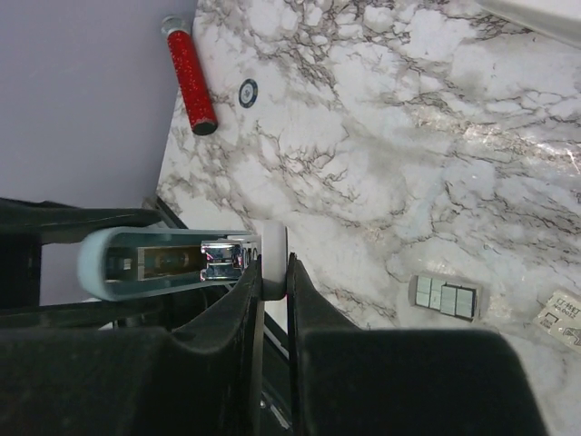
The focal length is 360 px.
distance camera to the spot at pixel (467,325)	11.6 in
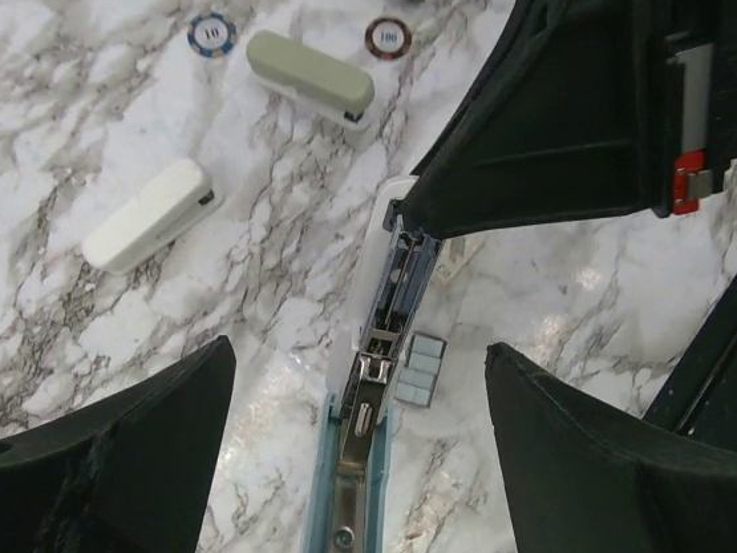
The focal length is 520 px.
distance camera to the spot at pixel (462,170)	6.8 in
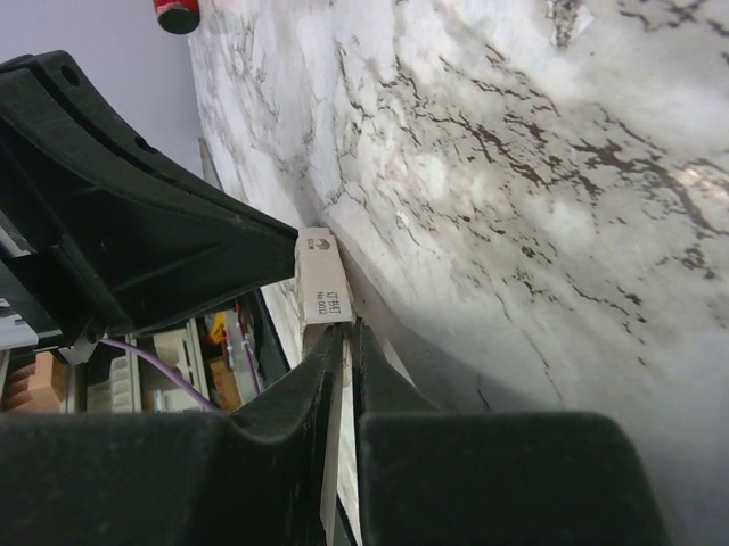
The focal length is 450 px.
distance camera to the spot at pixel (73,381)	92.5 in
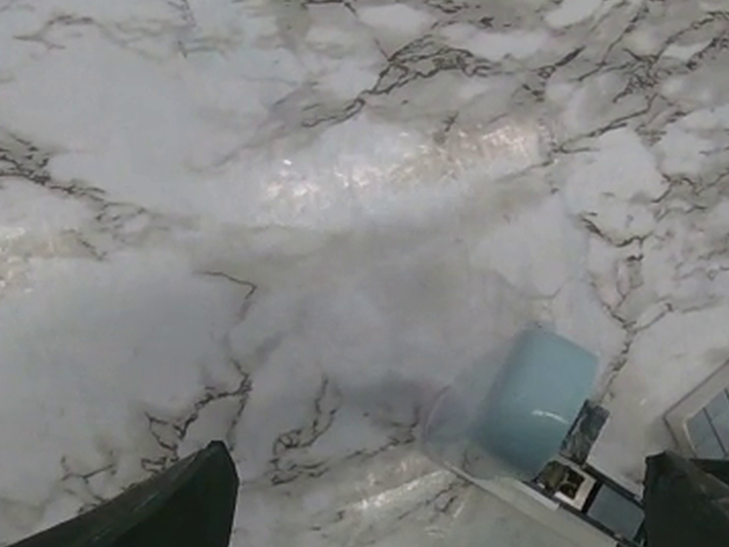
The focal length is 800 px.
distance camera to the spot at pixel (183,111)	9.5 in
